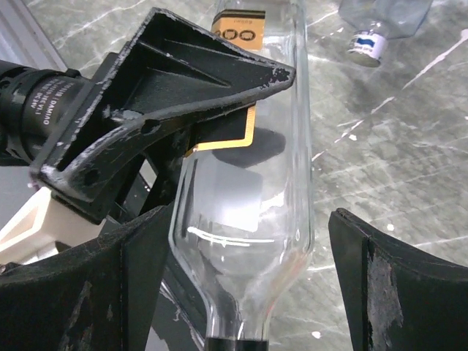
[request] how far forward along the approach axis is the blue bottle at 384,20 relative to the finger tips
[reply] I'd say 20.8 centimeters.
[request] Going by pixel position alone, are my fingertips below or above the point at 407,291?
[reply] The fingertips appear above the point at 407,291 in the photo.
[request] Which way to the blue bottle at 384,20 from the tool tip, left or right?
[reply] For the blue bottle at 384,20, it's right.
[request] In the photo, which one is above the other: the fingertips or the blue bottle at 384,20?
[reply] The blue bottle at 384,20 appears above the fingertips in the photo.
